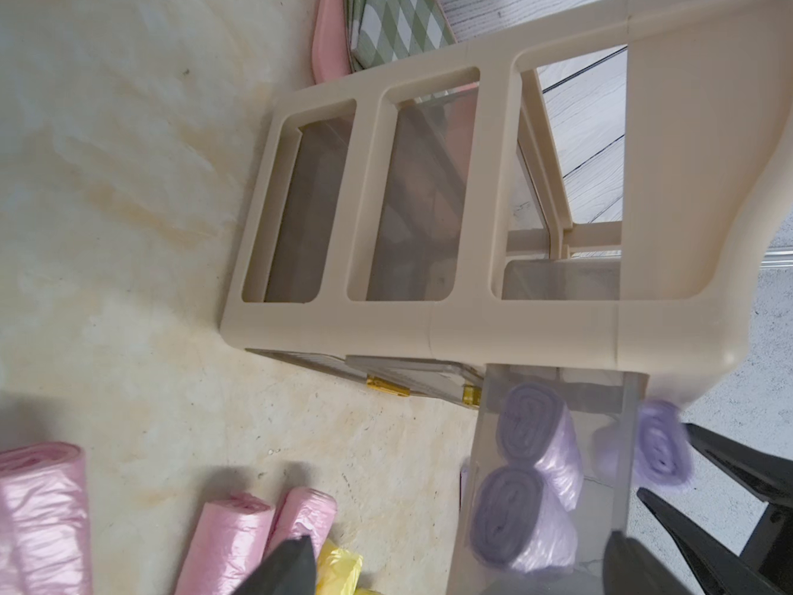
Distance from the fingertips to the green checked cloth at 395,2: 0.421 m.
